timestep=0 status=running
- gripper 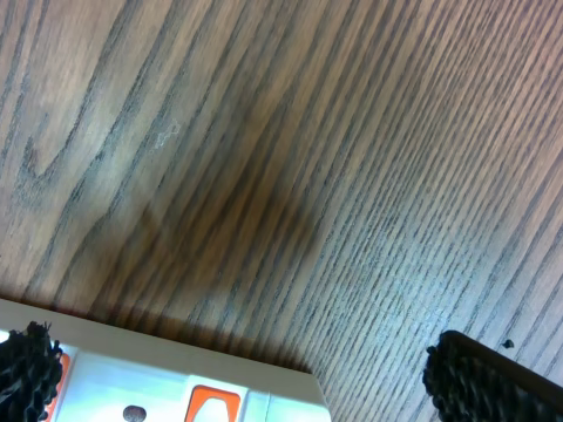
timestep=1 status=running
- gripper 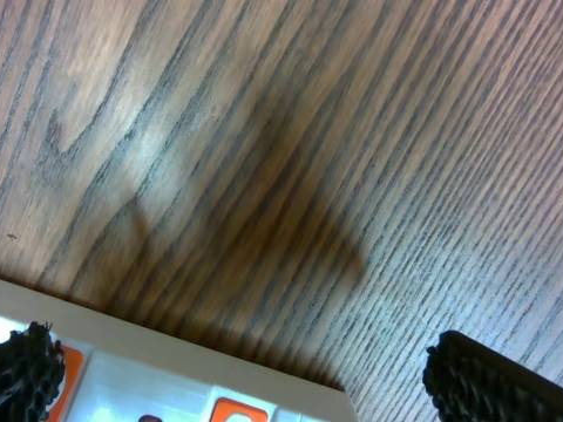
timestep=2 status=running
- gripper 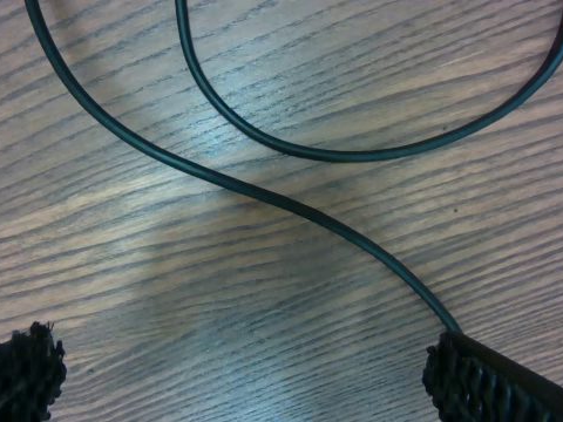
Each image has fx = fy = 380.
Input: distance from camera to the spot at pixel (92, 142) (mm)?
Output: 159
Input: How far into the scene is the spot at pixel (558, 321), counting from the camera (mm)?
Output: 181
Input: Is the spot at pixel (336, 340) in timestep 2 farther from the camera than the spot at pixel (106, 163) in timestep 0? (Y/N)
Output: Y
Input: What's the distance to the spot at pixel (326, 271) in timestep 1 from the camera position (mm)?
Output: 122
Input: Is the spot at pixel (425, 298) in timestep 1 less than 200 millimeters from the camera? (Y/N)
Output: Y
